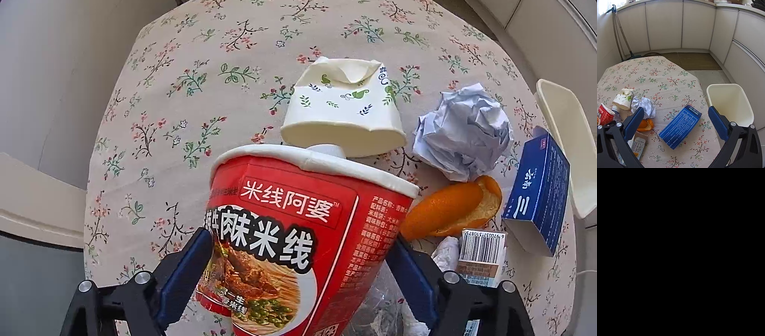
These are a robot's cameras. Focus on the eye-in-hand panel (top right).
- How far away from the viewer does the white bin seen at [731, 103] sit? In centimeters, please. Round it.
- About 41 cm.
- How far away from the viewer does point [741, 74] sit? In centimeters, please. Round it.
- About 54 cm.
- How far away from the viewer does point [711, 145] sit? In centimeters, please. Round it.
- About 18 cm.
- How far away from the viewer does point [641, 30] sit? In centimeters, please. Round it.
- About 69 cm.
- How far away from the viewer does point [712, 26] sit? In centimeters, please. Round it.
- About 77 cm.
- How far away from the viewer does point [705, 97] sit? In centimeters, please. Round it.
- About 32 cm.
